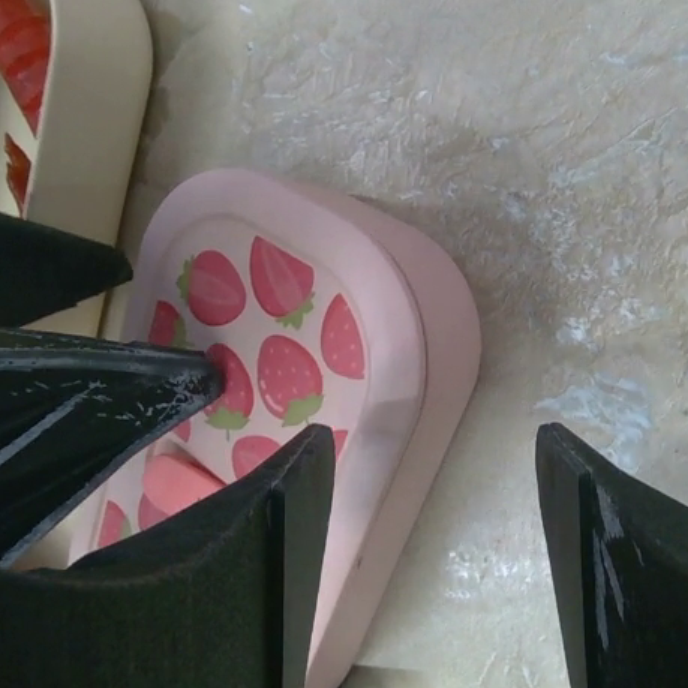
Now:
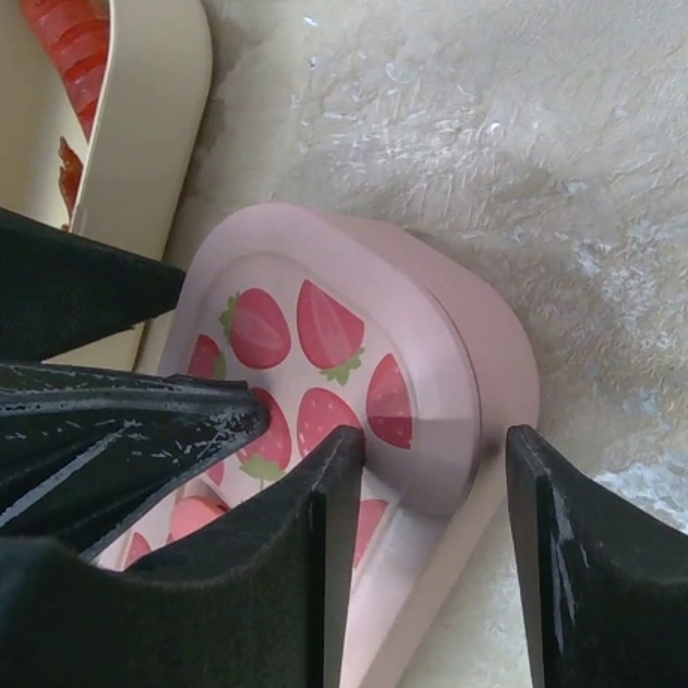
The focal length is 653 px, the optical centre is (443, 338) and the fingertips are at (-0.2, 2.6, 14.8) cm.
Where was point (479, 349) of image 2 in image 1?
[423, 290]
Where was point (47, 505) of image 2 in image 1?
[19, 464]
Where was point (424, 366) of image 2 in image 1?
[372, 304]
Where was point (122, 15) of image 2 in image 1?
[62, 11]
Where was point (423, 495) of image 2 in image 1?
[378, 422]
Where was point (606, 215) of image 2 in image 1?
[528, 164]
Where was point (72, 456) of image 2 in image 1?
[42, 415]
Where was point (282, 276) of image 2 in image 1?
[234, 235]
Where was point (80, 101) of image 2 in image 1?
[23, 94]
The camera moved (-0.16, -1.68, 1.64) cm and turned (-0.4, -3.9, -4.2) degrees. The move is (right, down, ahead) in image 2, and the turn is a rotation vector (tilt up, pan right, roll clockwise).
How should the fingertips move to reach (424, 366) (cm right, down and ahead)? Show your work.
In image 1: (372, 304)
Lens distortion: small
Corrected for the turn = (372, 304) rotated by (0.4, 3.9, 4.2) degrees = (419, 296)
Shift in y = 296 - 366 = -70 px
Pixels from centre = 296 - 338 = -42 px
Depth = (focal length * move down - pixels from centre * move ahead) / shift = (653 * (-1.68) - (-42) * 1.64) / (-70) = (-1097.04 - (-68.88)) / (-70) = -1028.16 / (-70) = 14.7 cm
Right of the camera = (x - centre x) * depth / focal length = (424 - 443) * 14.7 / 653 = -0.4 cm
Down from the camera = (y - centre y) * depth / focal length = (366 - 338) * 14.7 / 653 = 0.6 cm
Offset = (right, down, depth) - fingertips = (-0.4, 0.6, 14.7) - (-0.2, 2.6, 14.8) = (-0.2, -2.0, -0.1) cm
Between the fingers? maybe
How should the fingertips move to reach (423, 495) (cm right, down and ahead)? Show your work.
In image 1: (378, 422)
Lens distortion: small
Corrected for the turn = (378, 422) rotated by (0.4, 3.9, 4.2) degrees = (417, 414)
Shift in y = 414 - 495 = -81 px
Pixels from centre = 414 - 338 = 76 px
Depth = (focal length * move down - pixels from centre * move ahead) / shift = (653 * (-1.68) - 76 * 1.64) / (-81) = (-1097.04 - 124.64) / (-81) = -1221.68 / (-81) = 15.1 cm
Right of the camera = (x - centre x) * depth / focal length = (423 - 443) * 15.1 / 653 = -0.5 cm
Down from the camera = (y - centre y) * depth / focal length = (495 - 338) * 15.1 / 653 = 3.6 cm
Offset = (right, down, depth) - fingertips = (-0.5, 3.6, 15.1) - (-0.2, 2.6, 14.8) = (-0.3, 1.0, 0.3) cm
Between the fingers? yes
